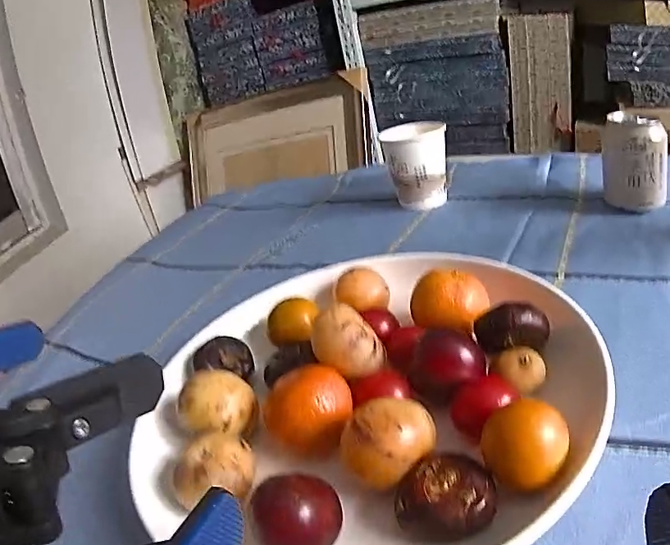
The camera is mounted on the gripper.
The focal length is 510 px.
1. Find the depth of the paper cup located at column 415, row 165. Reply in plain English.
The camera is separated from the paper cup located at column 415, row 165 by 515 millimeters.
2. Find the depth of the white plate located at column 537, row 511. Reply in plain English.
The camera is separated from the white plate located at column 537, row 511 by 160 millimeters.
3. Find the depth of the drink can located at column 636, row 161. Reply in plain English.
The camera is separated from the drink can located at column 636, row 161 by 394 millimeters.
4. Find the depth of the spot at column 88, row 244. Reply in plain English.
The camera is separated from the spot at column 88, row 244 by 1409 millimeters.
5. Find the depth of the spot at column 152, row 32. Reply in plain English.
The camera is separated from the spot at column 152, row 32 by 1505 millimeters.
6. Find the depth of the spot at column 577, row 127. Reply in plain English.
The camera is separated from the spot at column 577, row 127 by 1205 millimeters.
